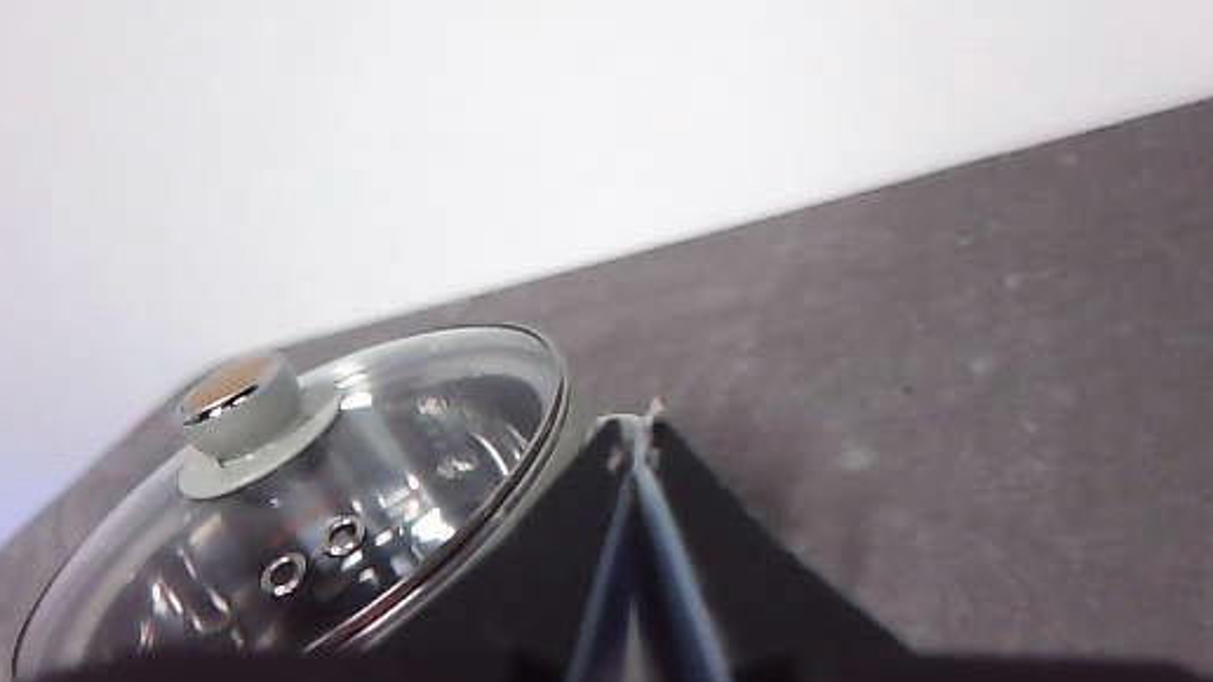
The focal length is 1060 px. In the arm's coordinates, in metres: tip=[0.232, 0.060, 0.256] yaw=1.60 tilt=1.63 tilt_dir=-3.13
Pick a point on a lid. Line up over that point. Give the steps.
Lid: pixel (316, 497)
Spot straight below the gripper: below the image
Offset right in the image ≈ -0.173 m
Offset up in the image ≈ 0.250 m
Image right, in the arm's axes = (cos(yaw), sin(yaw)) = (cos(1.60), sin(1.60)) = (-0.029, 1.000)
Image up, in the arm's axes = (-sin(yaw), cos(yaw)) = (-1.000, -0.029)
Move = offset right × image right + offset up × image up = -0.173 × (-0.029, 1.000) + 0.250 × (-1.000, -0.029) = (-0.245, -0.180) m
Goal = tip + move = (0.232, 0.060) + (-0.245, -0.180) = (-0.013, -0.120) m
Length of the move = √((-0.245)² + (-0.180)²) = 0.304 m
Lined up already (within 0.02 m)? 0.304 ≥ 0.02, so no
